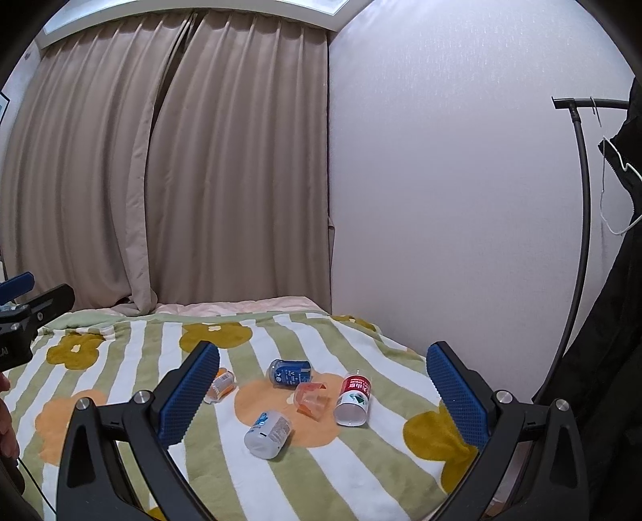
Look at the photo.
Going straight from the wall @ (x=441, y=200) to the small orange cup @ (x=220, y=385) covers 73.7 centimeters.
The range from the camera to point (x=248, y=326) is 72.2 centimeters.
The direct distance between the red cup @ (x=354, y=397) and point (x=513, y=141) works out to 65.5 centimeters.
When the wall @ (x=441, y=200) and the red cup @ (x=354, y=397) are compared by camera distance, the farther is the wall.
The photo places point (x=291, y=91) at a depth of 94.4 centimeters.
